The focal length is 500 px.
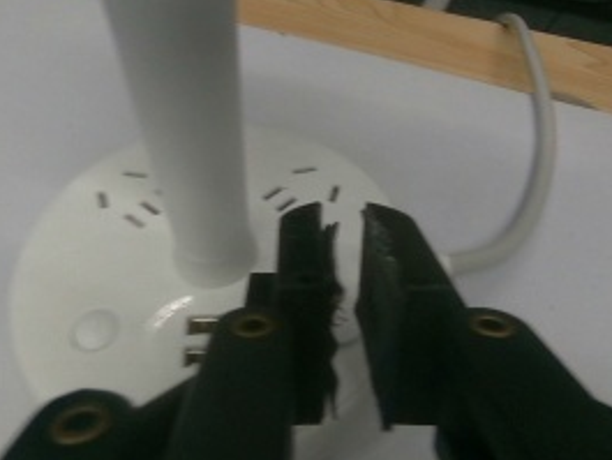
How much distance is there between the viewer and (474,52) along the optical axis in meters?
0.305

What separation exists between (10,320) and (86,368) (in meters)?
0.027

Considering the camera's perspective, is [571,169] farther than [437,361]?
Yes

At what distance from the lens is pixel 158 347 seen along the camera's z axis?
0.127 metres

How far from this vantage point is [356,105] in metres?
0.236

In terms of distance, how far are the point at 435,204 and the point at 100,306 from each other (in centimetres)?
12.9

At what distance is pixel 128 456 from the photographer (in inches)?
2.16

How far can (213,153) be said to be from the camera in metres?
0.105

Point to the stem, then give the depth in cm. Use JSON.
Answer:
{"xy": [178, 107], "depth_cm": 9.3}

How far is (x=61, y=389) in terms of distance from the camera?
12.0cm

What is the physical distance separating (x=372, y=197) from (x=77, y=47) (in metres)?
0.190

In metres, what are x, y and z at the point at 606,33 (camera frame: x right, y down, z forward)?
(0.909, -0.595, 1.524)

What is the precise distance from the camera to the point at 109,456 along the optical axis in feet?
0.171

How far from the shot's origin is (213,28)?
0.276 feet

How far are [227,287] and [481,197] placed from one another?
117mm

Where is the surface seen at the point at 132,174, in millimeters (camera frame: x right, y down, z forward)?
(-56, -18, 162)

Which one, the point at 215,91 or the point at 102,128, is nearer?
the point at 215,91

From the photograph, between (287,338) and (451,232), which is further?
(451,232)
